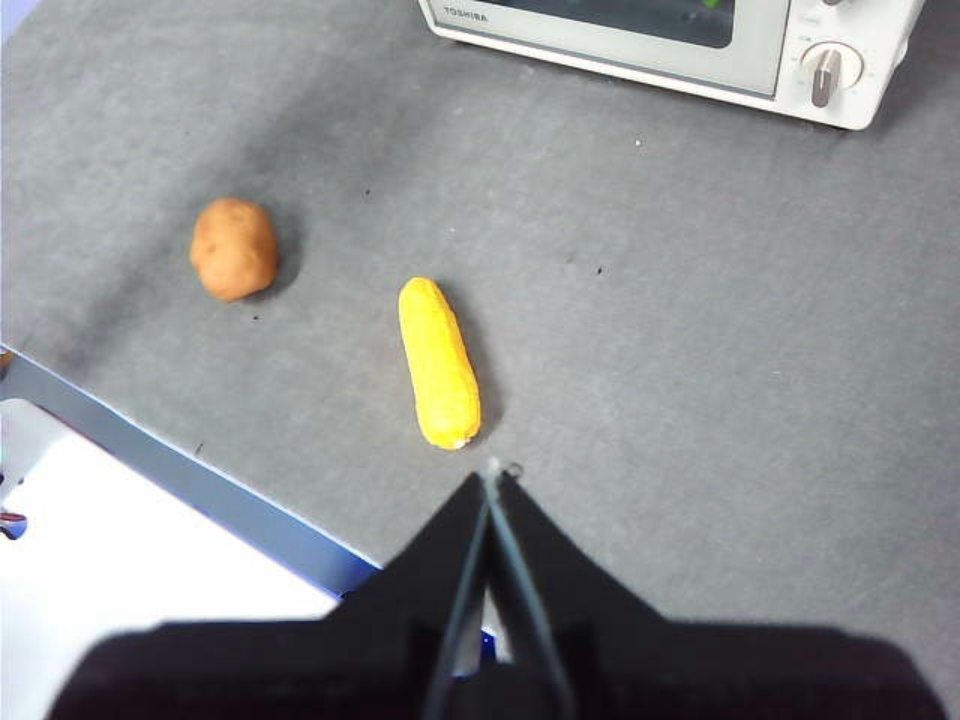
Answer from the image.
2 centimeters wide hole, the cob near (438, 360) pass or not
No.
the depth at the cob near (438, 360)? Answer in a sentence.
The z-distance from the camera to the cob near (438, 360) is 45.9 centimeters.
